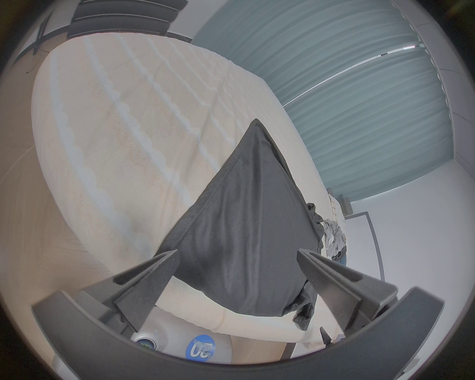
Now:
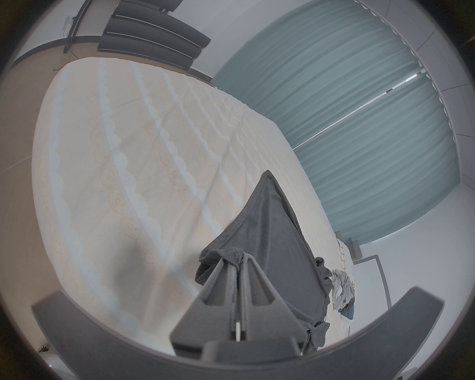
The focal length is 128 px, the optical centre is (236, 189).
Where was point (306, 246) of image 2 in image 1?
[297, 190]
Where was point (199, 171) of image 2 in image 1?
[192, 114]
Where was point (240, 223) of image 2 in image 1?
[233, 158]
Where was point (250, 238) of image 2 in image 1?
[244, 172]
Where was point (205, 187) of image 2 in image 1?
[199, 127]
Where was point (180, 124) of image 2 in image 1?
[170, 78]
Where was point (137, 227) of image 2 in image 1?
[144, 157]
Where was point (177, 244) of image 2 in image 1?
[180, 170]
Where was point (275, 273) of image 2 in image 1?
[269, 206]
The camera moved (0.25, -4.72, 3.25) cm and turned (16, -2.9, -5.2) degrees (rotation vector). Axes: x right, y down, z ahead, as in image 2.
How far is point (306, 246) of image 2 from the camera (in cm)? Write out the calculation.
Same point in image 1: (297, 190)
Lens distortion: too large to triangulate
Estimated depth ≈ 36.5 cm
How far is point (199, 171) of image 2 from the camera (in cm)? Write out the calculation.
Same point in image 1: (192, 114)
Lens distortion: too large to triangulate
Estimated depth ≈ 19.6 cm
